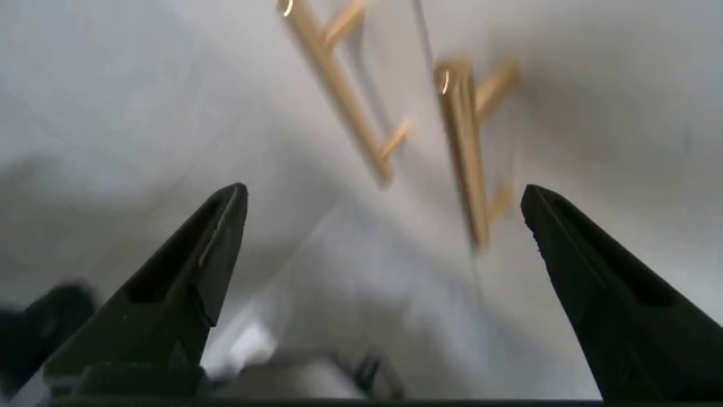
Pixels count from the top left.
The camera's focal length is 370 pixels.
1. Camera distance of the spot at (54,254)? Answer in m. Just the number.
0.659
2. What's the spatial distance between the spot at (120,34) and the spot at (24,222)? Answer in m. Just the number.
0.369
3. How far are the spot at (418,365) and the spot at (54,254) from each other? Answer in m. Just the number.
0.686
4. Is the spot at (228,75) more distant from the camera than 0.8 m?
no
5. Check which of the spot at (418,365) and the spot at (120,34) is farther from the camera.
spot at (418,365)
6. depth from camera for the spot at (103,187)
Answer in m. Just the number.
0.643
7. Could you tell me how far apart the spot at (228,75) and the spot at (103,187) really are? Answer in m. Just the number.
0.302
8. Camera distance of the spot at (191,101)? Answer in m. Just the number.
0.611
